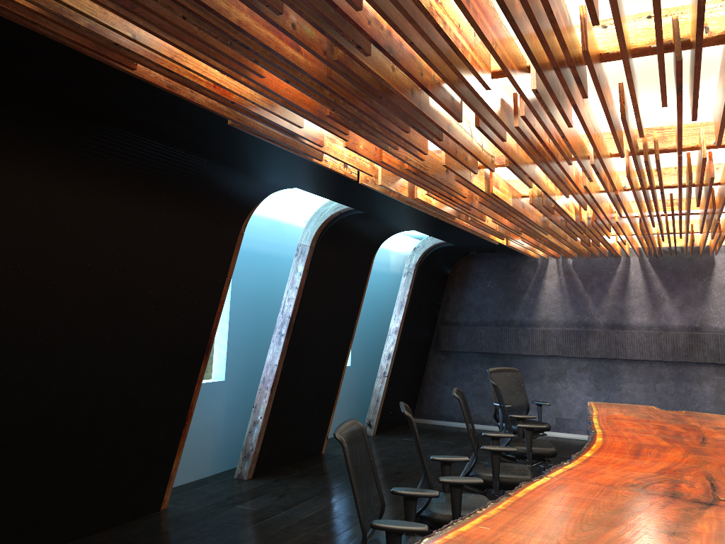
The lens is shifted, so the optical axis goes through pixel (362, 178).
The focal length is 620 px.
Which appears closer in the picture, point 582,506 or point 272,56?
point 272,56

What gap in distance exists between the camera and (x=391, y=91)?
3136 millimetres

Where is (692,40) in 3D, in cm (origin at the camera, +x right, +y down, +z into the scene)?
(143, -60, 269)

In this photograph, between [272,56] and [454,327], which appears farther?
[454,327]

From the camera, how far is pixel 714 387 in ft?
30.9

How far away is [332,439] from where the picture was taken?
9578 millimetres

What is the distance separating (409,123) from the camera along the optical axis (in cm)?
352

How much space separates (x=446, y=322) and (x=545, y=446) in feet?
16.6

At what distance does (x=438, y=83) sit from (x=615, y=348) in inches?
335

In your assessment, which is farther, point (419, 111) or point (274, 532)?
point (274, 532)

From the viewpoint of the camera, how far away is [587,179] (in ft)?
16.8

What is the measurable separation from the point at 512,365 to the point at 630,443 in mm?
5454

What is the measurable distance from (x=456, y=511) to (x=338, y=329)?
14.2 ft

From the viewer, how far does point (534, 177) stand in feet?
16.0

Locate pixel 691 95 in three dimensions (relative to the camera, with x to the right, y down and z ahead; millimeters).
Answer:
(1689, -425, 3188)

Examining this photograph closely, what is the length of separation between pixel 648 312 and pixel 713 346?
1.00m

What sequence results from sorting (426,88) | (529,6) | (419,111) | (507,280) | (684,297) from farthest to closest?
(507,280) > (684,297) > (419,111) > (426,88) > (529,6)

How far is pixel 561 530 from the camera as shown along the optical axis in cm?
310

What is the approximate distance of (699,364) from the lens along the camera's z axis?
9.56m

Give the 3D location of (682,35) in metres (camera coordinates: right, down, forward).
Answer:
(1.46, -0.65, 2.83)

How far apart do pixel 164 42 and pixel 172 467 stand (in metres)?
4.73

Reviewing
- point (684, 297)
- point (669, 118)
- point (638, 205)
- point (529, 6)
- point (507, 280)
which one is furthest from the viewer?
point (507, 280)

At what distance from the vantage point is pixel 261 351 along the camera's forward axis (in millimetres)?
8291
